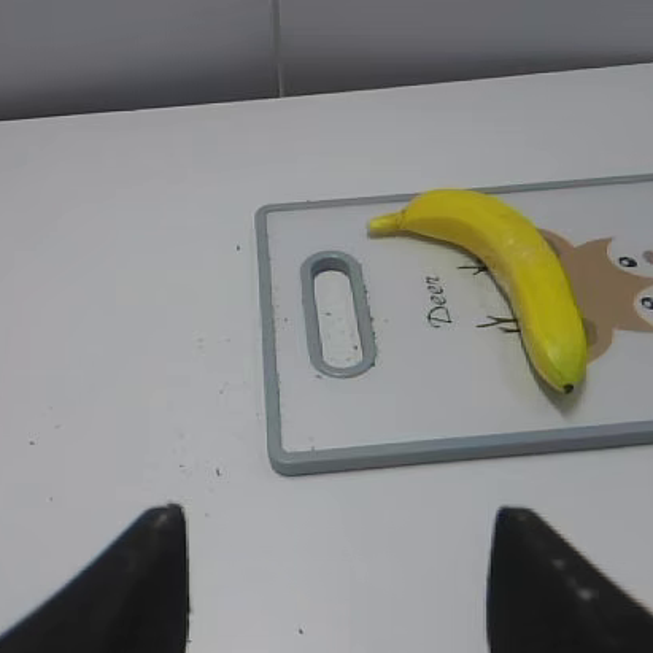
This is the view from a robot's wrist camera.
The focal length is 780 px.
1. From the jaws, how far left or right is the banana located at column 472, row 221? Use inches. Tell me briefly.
For the banana: 3.6 inches right.
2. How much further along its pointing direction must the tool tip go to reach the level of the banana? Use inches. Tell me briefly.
15.3 inches ahead.
